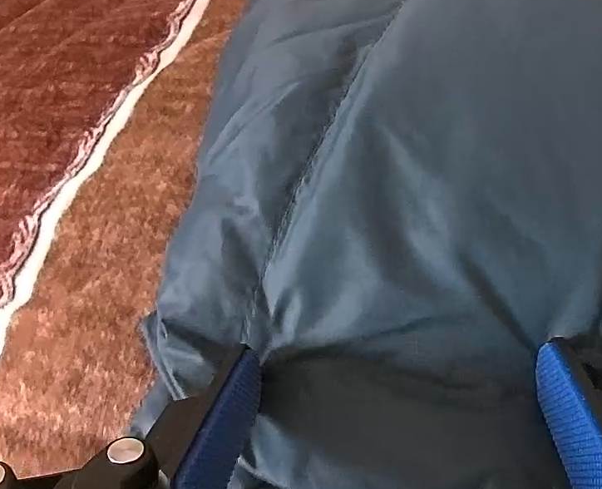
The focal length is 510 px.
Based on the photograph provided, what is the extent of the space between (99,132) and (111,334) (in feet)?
0.367

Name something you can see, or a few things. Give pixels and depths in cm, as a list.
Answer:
- dark teal puffer jacket [572, 194]: 11.1 cm
- brown striped blanket [32, 69]: 28.4 cm

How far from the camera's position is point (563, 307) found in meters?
0.106

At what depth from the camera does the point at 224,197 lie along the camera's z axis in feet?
0.454

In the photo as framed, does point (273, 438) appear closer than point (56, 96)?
Yes

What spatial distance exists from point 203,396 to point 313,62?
0.322 ft

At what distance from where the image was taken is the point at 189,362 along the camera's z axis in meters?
0.127

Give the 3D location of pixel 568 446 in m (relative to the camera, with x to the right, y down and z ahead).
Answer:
(0.050, 0.040, 0.084)

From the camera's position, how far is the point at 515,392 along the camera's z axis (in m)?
0.109

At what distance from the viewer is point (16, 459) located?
6.28 inches

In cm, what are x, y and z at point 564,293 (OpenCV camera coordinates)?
(6.0, 1.2, 10.7)

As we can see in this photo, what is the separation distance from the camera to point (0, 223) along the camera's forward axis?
0.721 feet

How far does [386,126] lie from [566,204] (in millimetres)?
49

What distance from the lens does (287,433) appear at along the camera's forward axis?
115mm

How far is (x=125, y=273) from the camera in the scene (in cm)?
19.5

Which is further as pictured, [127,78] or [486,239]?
[127,78]

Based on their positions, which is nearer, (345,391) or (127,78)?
(345,391)

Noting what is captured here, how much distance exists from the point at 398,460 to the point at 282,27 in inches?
5.46
